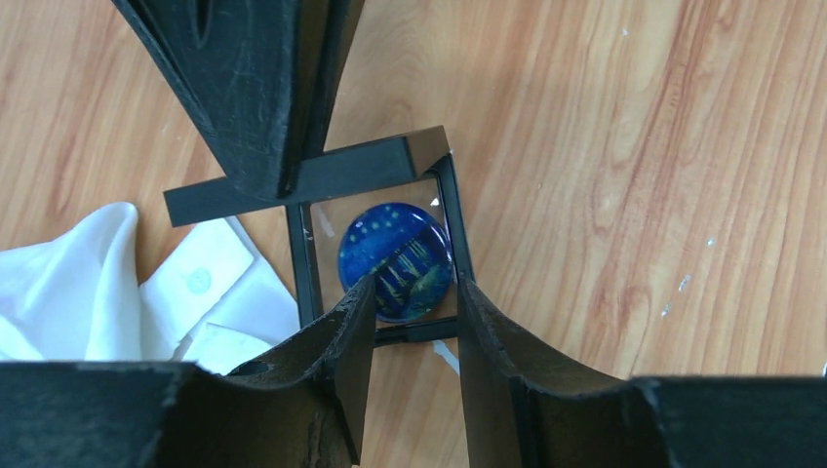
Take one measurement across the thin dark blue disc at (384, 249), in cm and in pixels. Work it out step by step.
True span ≈ 4.3 cm
Endpoints: (353, 221), (441, 299)
Apparent span = √((441 − 353)² + (299 − 221)²) = 118 px
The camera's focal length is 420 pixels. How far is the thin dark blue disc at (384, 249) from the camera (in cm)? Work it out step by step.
Distance = focal length × true span / apparent span = 420 × 4.3 / 118 = 15.3 cm
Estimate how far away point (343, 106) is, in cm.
19.2
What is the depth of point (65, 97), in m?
0.252
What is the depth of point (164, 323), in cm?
19.2
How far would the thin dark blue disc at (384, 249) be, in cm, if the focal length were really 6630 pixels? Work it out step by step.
Distance = focal length × true span / apparent span = 6630 × 4.3 / 118 = 241.6 cm
